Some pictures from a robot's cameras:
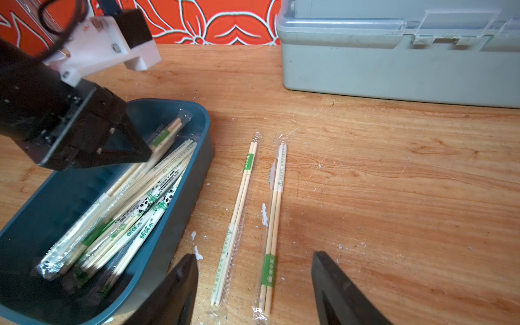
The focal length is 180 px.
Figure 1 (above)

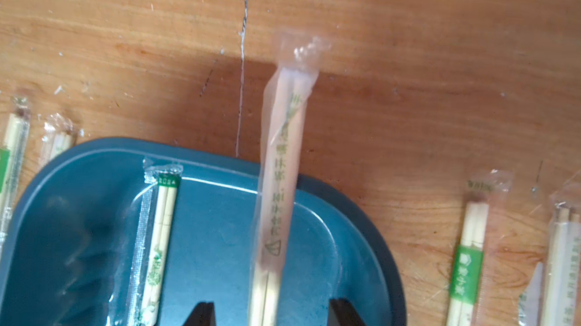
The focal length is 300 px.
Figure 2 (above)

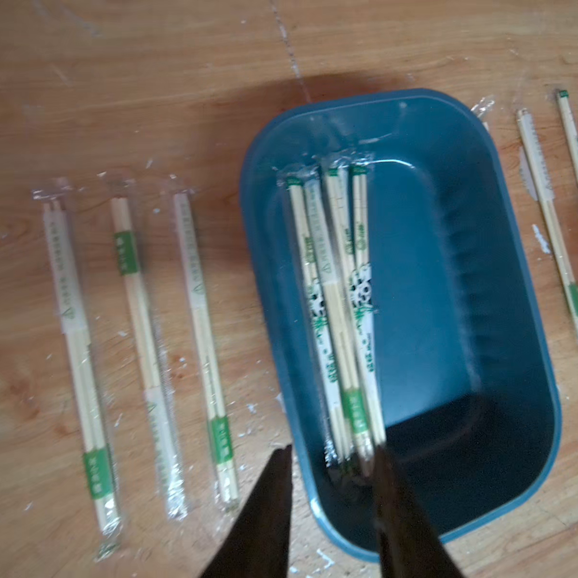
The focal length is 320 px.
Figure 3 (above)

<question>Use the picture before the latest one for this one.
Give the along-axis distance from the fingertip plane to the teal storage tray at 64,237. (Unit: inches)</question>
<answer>2.1</answer>
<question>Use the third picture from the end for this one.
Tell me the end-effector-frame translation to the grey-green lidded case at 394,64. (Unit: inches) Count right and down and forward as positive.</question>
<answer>[+7.9, -3.3, +9.1]</answer>
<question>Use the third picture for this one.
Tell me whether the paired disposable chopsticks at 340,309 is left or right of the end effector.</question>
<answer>right</answer>
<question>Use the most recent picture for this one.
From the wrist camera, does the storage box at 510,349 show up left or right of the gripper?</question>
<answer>right</answer>
